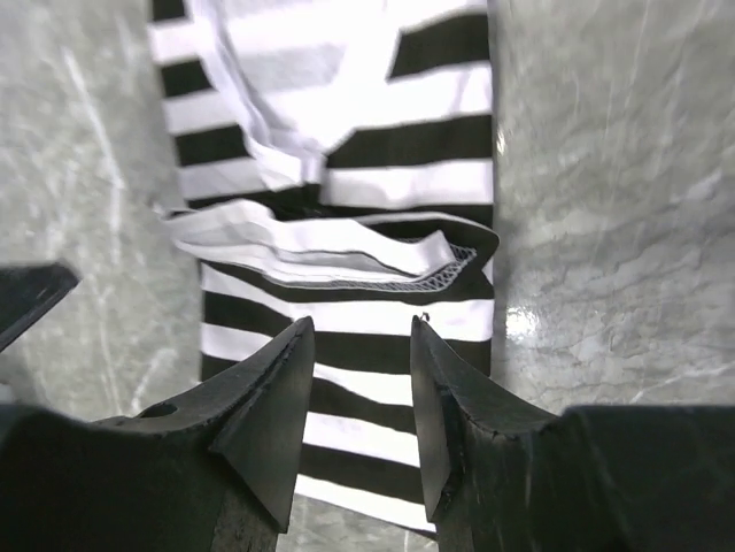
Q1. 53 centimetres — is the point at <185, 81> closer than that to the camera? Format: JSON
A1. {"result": true}

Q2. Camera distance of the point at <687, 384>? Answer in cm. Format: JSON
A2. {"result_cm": 18.6}

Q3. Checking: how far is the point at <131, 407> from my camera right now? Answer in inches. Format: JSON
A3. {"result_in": 15.4}

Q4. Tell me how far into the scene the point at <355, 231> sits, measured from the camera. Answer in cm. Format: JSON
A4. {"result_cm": 20.2}

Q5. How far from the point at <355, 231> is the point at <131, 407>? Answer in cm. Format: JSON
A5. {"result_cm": 31.0}

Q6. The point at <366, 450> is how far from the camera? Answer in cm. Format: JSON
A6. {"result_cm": 24.8}

